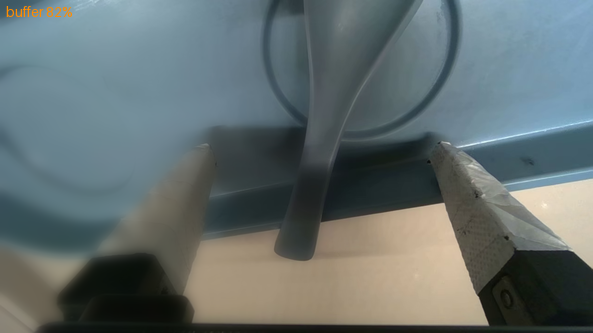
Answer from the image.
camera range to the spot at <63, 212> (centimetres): 17.3
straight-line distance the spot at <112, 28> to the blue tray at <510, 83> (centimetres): 15.1
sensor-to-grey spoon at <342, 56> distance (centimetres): 8.9
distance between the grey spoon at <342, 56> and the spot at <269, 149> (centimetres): 6.0
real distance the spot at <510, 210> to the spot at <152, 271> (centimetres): 8.9
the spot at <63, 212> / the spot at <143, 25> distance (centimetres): 12.7
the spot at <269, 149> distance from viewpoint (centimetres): 13.7
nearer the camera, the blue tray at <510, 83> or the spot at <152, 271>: spot at <152, 271>
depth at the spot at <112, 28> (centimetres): 11.3
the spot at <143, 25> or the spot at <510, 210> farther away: spot at <143, 25>
